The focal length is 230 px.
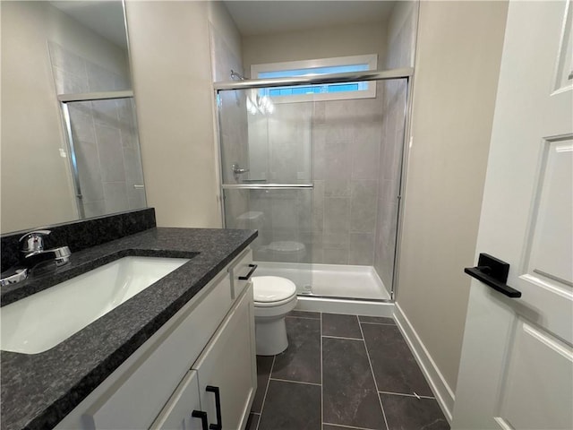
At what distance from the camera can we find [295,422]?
1127 millimetres

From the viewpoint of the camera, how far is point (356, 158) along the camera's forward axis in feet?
8.60

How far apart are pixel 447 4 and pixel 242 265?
66.0 inches

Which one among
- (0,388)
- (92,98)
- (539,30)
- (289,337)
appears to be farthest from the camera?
(289,337)

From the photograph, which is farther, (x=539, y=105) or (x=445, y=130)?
(x=445, y=130)

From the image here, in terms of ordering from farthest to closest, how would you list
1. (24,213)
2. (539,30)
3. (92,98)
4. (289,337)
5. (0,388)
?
1. (289,337)
2. (92,98)
3. (24,213)
4. (539,30)
5. (0,388)

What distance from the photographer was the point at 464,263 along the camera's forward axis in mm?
1046

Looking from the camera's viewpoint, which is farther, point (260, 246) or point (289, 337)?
point (260, 246)

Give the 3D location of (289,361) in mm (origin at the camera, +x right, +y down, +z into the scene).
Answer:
(20, 948, 1494)

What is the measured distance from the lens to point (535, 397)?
1.81 feet

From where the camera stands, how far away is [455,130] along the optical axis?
1.12 metres

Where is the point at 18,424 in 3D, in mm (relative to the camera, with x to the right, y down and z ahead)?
(-297, 231, 255)

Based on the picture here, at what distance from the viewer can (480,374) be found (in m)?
0.73

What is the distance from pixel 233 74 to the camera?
2.26 m

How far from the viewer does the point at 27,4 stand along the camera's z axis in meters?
0.68

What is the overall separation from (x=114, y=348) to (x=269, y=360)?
1.37 metres

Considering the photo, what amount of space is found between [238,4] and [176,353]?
2640 millimetres

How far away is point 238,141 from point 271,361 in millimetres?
1901

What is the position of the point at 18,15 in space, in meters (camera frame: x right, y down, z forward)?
(-0.77, -0.57, 0.66)

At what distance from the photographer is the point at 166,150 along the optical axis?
1291 mm

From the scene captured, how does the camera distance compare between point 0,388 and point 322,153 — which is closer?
point 0,388

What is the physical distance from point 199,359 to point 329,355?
118 centimetres

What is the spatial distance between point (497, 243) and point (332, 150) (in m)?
2.16
